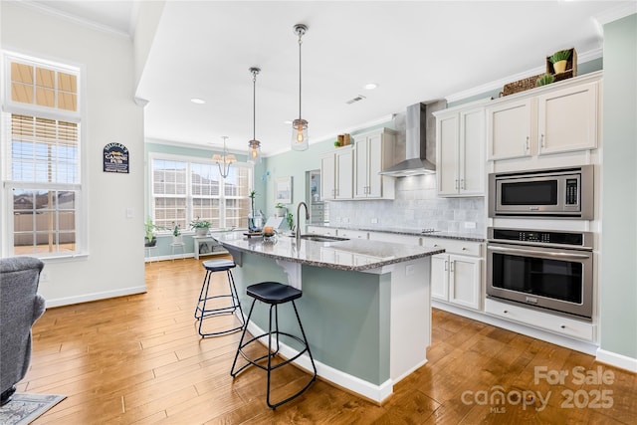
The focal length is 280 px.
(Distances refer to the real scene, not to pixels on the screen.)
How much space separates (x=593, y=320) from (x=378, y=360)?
6.49ft

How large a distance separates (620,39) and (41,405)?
15.8 ft

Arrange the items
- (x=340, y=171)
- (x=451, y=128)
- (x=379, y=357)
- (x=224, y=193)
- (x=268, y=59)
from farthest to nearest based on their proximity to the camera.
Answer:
(x=224, y=193), (x=340, y=171), (x=451, y=128), (x=268, y=59), (x=379, y=357)

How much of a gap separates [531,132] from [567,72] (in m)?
0.57

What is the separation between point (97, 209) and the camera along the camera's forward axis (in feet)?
12.2

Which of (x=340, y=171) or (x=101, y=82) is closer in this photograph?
(x=101, y=82)

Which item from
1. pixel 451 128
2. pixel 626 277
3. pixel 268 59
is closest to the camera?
pixel 626 277

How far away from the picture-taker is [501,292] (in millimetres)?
2883

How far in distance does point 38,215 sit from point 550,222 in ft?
18.3

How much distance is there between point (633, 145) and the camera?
7.04 feet

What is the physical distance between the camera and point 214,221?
7.59 metres

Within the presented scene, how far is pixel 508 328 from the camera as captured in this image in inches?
115

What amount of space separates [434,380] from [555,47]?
3.18 metres

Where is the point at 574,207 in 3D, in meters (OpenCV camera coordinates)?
(2.22, -0.04, 2.45)

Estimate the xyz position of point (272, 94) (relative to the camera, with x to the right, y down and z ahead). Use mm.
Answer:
(-626, -1602, 3832)

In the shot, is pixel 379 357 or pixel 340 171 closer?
pixel 379 357

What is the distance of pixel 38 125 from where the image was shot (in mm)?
3406

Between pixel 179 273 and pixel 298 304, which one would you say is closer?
pixel 298 304

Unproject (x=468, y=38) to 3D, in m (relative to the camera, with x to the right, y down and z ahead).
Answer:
(1.35, -1.56, 2.54)

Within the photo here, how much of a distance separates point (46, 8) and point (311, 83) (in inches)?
124

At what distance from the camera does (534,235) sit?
2688mm

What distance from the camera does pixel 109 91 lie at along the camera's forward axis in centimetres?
379

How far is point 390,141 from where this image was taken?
4.58 m
